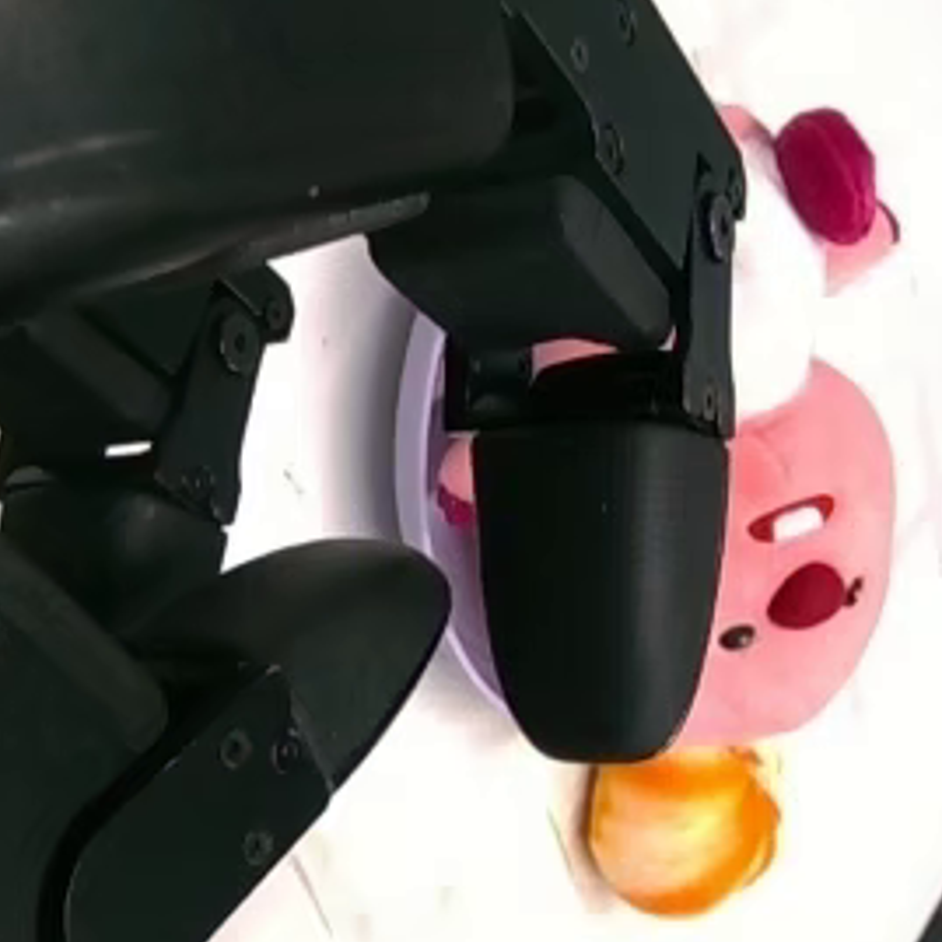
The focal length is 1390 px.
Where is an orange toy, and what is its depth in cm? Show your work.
Position in the image: (677, 828)
Opposite edges: (579, 833), (779, 833)
Size in pixels = 779 - 579 = 200 px
Physical size ≈ 7.5 cm
Distance from the camera = focal length * physical size / size in pixels = 1390 * 7.5 / 200 = 52.1 cm
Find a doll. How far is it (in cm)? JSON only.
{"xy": [800, 527], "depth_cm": 35.7}
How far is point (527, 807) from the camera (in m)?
0.470
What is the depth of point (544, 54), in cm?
11.3
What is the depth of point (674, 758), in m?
0.480
